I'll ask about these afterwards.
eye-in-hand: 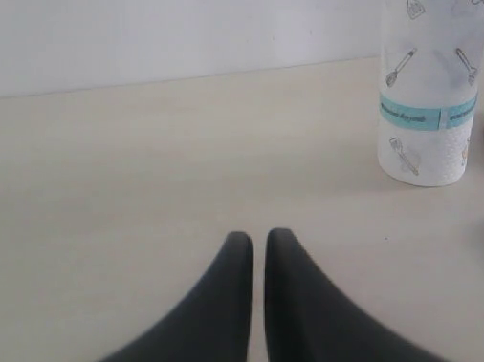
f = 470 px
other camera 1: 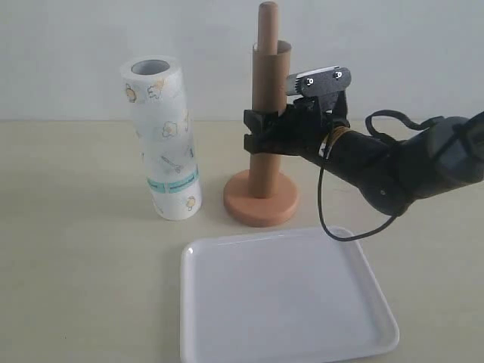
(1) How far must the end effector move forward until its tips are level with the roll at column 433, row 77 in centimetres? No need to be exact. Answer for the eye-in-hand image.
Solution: 27
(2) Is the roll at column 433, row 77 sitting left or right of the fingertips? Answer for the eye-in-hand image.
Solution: right
